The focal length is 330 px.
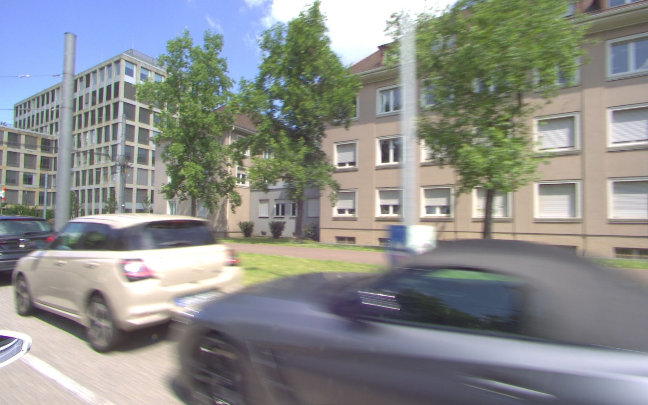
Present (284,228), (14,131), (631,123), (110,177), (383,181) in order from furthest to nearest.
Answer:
(14,131) → (110,177) → (284,228) → (383,181) → (631,123)

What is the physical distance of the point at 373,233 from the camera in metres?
24.2

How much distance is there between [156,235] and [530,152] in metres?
17.0

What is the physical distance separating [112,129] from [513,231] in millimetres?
66712

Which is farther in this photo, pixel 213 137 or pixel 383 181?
pixel 213 137

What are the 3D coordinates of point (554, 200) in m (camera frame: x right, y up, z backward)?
(12.96, 0.46, -18.71)

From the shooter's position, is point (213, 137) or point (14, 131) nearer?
point (213, 137)

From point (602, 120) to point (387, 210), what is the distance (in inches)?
580

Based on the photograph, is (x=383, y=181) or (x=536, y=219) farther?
(x=383, y=181)

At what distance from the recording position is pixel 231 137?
30.9m

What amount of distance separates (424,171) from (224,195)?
15.6 metres

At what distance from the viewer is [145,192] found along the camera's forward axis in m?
63.3

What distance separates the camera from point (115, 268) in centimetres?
354

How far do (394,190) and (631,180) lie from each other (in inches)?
498

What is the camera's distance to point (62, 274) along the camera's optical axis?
4204mm

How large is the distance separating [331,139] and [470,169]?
1434 cm

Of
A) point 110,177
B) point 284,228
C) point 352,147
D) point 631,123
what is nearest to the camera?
point 631,123

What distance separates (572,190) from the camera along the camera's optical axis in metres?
18.3

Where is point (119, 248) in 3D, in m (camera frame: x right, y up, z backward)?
(-2.35, -0.44, -3.80)

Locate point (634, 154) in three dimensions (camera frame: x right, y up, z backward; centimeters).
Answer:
(1577, 266, -1685)

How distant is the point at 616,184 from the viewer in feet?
56.9

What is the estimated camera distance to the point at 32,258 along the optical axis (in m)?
4.79

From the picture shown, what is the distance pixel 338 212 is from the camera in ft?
85.8
